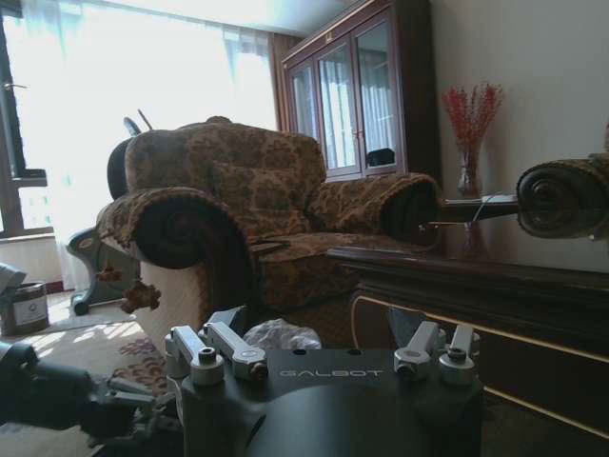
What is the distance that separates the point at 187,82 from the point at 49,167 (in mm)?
1363

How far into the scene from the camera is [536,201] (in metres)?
1.455

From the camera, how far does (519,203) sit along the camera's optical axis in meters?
1.525

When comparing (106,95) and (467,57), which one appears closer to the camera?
(467,57)

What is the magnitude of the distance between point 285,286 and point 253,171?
0.697 metres

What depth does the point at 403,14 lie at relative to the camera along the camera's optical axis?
2.534m

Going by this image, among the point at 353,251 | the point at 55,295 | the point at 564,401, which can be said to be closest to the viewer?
the point at 564,401

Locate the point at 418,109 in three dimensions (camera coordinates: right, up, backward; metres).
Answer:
(0.847, 0.871, -2.638)

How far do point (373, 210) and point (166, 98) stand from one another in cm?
265.1

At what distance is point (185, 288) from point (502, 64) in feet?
7.847

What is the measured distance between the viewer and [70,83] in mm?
2902

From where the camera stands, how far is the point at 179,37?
10.841 ft

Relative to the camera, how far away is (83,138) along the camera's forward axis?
295.8cm

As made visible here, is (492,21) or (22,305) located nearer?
(22,305)

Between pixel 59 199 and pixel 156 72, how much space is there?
1343 millimetres

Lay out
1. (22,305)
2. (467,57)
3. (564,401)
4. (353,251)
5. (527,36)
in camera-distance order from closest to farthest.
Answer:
(564,401) < (353,251) < (22,305) < (527,36) < (467,57)

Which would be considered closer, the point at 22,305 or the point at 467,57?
the point at 22,305

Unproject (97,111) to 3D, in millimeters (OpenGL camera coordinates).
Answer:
(-1645, 974, -3008)

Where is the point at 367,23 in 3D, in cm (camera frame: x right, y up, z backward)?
(50.2, 152.4, -270.2)

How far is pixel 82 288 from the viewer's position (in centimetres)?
286.1

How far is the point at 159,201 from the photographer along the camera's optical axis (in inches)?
35.13

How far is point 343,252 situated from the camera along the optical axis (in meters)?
0.688

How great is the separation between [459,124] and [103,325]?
2447 mm
